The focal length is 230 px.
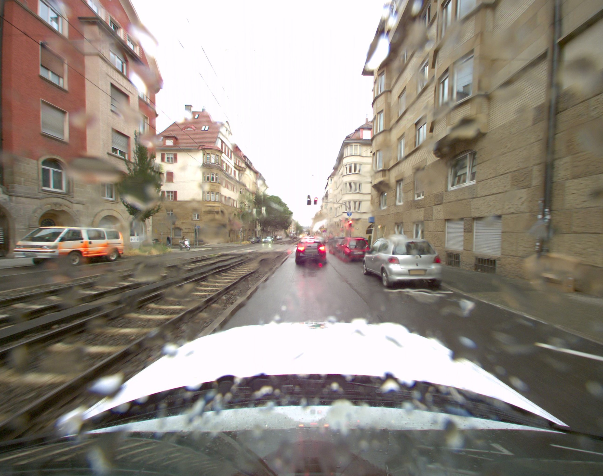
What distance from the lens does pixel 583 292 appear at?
5.55 meters

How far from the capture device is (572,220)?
5771 millimetres

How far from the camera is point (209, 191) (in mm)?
38944

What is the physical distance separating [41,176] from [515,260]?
79.3ft

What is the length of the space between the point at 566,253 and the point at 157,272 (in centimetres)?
1416

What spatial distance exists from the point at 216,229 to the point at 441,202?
37281 millimetres

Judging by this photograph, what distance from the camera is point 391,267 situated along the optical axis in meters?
6.53

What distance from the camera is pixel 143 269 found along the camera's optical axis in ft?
33.8

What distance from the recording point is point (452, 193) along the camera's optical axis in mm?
10596

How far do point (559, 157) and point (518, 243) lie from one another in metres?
2.61

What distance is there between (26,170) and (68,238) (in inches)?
227

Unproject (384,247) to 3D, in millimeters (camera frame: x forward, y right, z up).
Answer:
(7139, 2483, -329)

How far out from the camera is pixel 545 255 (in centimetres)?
632

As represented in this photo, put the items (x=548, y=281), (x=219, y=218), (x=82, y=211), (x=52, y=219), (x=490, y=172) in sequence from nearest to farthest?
(x=548, y=281), (x=490, y=172), (x=52, y=219), (x=82, y=211), (x=219, y=218)

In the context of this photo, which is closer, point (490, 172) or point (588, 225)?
point (588, 225)

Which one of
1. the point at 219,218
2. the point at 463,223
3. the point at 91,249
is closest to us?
the point at 463,223

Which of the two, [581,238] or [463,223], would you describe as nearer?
[581,238]

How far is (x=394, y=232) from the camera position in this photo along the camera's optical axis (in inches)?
697

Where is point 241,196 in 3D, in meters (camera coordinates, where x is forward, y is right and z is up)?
(44.92, -12.83, 7.96)

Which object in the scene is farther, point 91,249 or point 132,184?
point 132,184

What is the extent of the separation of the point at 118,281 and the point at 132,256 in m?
9.12

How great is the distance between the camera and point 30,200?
1320 centimetres

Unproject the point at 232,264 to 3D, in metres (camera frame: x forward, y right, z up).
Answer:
(12.91, -4.20, -1.58)
